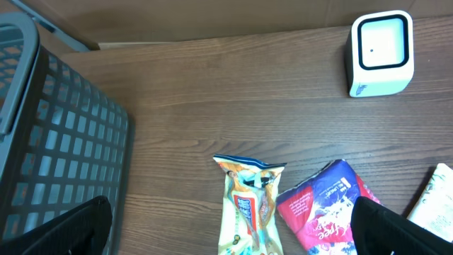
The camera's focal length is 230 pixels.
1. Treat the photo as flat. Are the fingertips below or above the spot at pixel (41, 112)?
below
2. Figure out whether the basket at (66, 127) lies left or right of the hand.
left
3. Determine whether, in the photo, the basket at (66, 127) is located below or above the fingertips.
above
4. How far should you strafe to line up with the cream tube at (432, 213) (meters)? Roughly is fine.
0.30 meters right
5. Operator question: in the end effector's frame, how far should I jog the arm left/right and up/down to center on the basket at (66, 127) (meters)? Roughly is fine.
0.24 meters left, then 0.08 meters down
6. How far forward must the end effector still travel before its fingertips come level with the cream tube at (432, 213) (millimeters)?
about 172 millimeters
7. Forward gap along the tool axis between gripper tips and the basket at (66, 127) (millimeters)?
about 235 millimeters
